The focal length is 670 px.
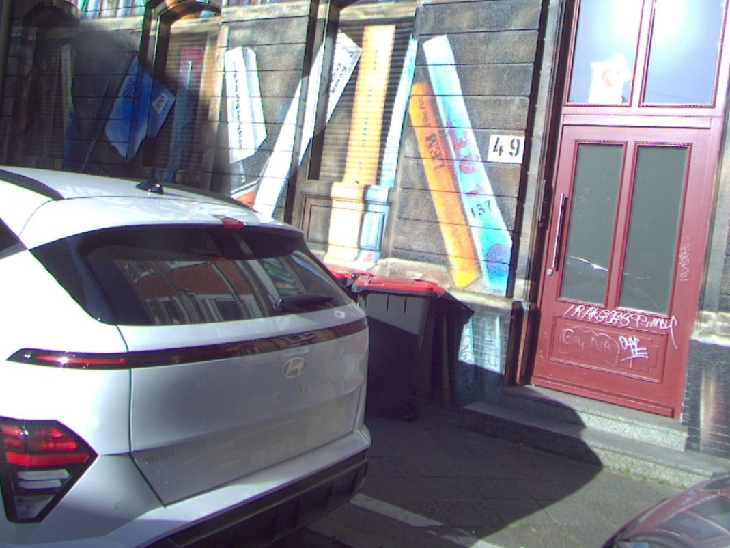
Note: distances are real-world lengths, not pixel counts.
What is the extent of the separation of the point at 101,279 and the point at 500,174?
13.0 feet

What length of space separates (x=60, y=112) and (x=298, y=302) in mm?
8326

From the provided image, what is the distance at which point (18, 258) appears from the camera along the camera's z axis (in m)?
2.31

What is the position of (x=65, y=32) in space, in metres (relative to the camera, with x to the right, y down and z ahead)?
(-4.24, -3.29, 9.60)

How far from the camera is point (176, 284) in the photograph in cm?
241

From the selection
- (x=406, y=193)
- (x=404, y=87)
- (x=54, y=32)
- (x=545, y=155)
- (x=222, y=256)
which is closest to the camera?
(x=222, y=256)

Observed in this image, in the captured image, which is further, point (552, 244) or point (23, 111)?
point (23, 111)

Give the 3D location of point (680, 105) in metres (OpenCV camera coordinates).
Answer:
(2.48, -1.27, 5.15)

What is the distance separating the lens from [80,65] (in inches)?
348

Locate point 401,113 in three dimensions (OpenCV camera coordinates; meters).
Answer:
(0.35, -1.50, 6.50)

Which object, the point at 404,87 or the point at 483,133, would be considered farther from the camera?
the point at 404,87

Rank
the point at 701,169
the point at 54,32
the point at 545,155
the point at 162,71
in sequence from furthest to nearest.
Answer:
the point at 54,32, the point at 162,71, the point at 545,155, the point at 701,169

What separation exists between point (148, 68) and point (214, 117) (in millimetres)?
1496

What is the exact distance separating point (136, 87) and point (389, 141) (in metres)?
3.61

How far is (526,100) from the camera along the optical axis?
18.0 ft

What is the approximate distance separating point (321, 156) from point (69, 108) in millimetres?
4045

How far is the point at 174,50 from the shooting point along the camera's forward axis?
27.3ft

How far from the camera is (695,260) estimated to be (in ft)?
16.6

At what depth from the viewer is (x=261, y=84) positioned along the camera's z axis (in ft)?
23.5

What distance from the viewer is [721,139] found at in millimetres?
4957

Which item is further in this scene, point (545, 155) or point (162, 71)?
point (162, 71)

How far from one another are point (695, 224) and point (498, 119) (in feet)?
5.76

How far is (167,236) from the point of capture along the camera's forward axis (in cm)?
251
